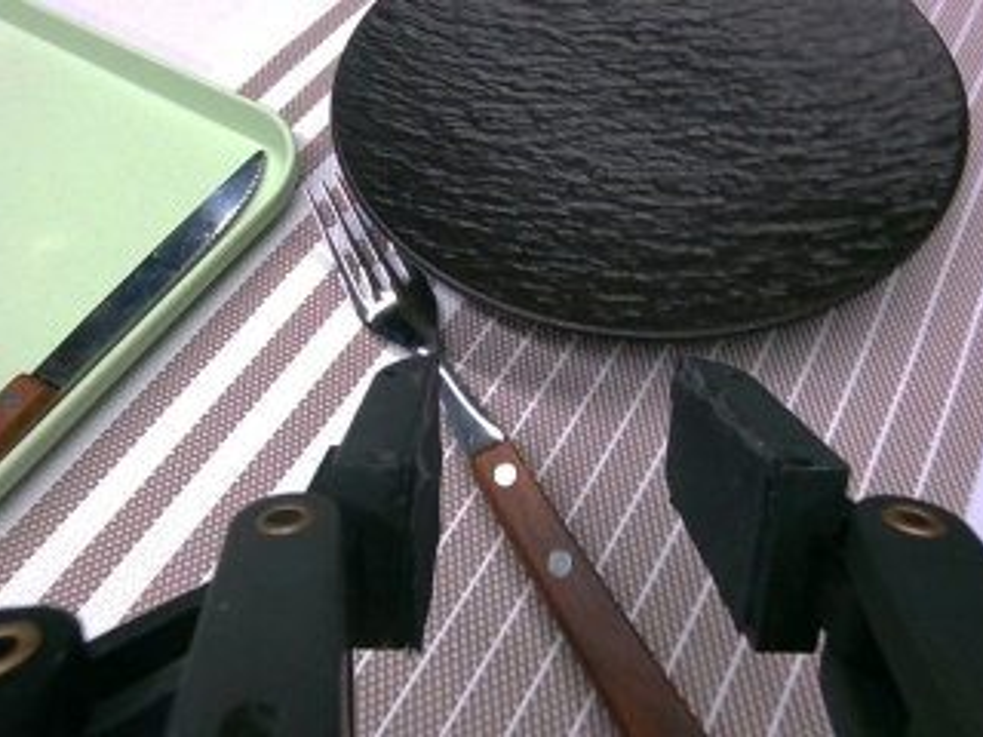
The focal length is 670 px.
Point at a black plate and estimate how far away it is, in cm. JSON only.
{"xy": [649, 152], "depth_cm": 22.9}
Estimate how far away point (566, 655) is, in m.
0.162
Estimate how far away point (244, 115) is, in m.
0.244
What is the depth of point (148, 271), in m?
0.216
